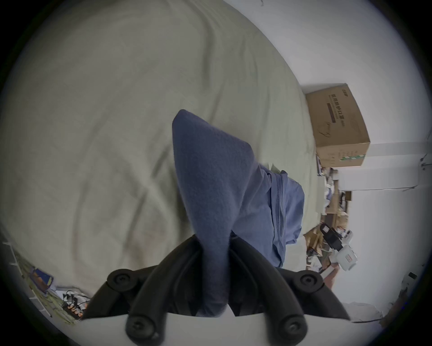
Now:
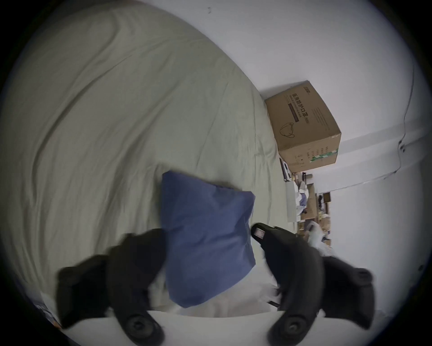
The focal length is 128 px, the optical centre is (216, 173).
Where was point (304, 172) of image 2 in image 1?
[331, 168]
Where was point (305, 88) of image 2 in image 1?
[344, 91]
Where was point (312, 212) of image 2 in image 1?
[333, 208]
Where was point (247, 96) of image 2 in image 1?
[296, 96]
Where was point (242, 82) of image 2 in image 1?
[291, 81]
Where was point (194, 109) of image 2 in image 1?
[277, 118]
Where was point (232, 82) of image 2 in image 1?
[287, 83]
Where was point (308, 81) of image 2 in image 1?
[346, 84]
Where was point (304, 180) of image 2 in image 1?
[331, 175]
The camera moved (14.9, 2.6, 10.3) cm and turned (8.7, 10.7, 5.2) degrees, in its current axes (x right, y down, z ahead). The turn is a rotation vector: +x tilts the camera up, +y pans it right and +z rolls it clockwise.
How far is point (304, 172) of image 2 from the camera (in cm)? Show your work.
Match in image 1: (331, 168)
Lens distortion: too large to triangulate
Depth by eye ≈ 154.8 cm
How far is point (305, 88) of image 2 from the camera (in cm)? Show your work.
Match in image 1: (344, 91)
Lens distortion: too large to triangulate
Depth by eye ≈ 77.7 cm
